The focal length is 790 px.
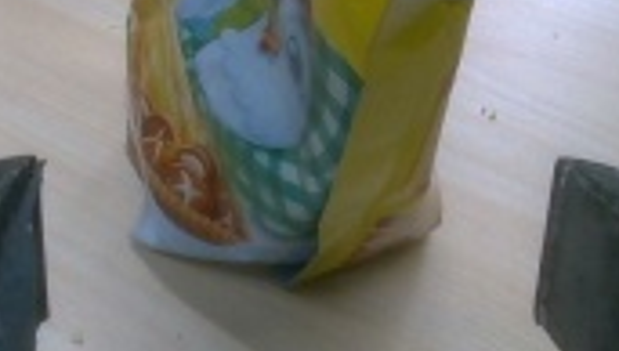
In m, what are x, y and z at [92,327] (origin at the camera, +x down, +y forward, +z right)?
(0.035, 0.179, -0.051)

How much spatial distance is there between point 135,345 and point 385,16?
0.103 meters

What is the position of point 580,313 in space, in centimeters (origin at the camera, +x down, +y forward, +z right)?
(1.6, 9.8, 3.2)

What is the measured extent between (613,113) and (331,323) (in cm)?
11.5

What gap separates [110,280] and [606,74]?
0.166 m

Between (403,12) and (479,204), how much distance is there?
0.112 meters

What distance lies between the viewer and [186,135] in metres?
0.172

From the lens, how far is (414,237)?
195 millimetres

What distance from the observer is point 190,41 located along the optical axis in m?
0.165

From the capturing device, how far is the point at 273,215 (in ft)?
0.520

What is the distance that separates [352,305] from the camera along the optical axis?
18.8 cm

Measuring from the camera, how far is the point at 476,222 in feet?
0.687

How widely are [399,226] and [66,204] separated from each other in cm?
8.8

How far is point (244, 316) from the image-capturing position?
18.4 cm

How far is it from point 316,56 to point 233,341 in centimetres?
8.0

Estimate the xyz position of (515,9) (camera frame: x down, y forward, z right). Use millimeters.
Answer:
(-57, 278, 70)

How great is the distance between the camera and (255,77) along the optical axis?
15.1 centimetres

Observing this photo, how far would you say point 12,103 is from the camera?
9.09 inches
